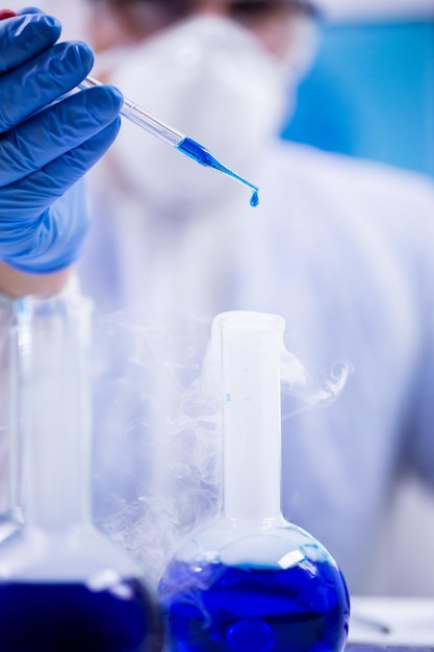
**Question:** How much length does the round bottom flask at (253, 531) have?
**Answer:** 13.1 cm.

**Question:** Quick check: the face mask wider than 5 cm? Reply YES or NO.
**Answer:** YES.

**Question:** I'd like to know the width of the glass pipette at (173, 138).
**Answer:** 0.7 cm.

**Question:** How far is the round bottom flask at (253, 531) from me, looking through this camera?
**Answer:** 49.0 cm.

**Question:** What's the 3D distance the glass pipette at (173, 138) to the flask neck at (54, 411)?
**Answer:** 13.5 cm.

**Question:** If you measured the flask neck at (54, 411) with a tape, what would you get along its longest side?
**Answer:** 8.6 cm.

